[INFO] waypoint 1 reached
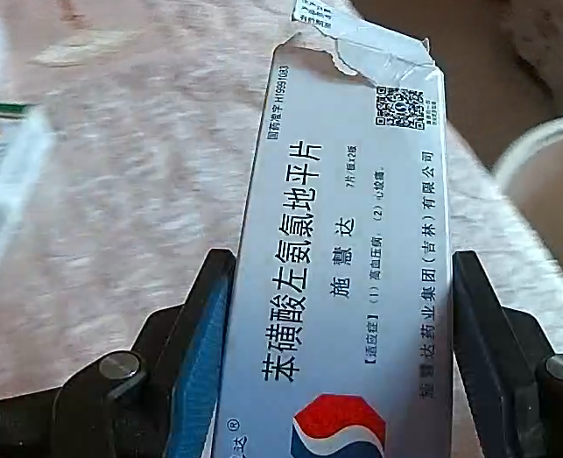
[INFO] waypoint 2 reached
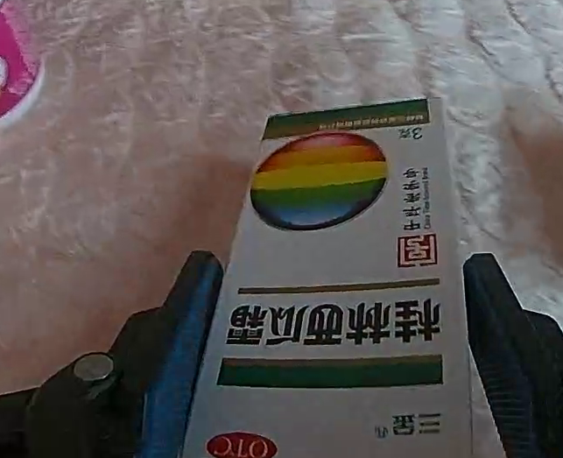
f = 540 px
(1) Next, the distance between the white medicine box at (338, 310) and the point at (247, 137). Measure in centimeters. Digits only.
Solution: 9.0
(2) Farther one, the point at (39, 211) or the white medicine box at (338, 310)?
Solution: point at (39, 211)
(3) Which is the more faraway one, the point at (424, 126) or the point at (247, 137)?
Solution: point at (247, 137)
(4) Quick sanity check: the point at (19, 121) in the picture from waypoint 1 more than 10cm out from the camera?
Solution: yep
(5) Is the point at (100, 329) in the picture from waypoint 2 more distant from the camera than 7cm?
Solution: yep
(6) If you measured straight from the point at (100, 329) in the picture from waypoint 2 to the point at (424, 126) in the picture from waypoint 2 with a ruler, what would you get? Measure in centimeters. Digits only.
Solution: 10.5
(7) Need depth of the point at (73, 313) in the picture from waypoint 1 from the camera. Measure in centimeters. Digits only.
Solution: 22.2
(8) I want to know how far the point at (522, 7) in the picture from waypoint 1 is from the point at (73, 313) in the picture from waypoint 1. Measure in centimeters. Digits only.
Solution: 94.9
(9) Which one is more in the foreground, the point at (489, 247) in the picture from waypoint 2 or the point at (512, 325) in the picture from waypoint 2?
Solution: point at (512, 325) in the picture from waypoint 2
